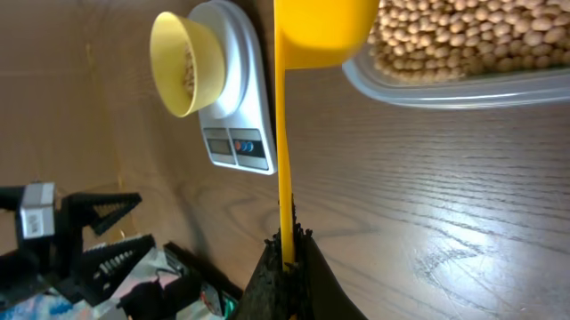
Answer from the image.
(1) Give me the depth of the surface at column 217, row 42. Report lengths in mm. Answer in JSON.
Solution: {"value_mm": 330}
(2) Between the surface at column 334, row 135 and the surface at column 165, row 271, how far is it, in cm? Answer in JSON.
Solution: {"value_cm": 64.6}
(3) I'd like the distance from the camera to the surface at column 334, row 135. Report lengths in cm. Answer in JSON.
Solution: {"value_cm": 29.7}
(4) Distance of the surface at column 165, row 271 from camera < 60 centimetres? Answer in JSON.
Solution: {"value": false}
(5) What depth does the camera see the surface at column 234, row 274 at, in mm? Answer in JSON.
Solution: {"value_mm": 545}
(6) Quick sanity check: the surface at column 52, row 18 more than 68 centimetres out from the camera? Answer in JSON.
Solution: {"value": true}
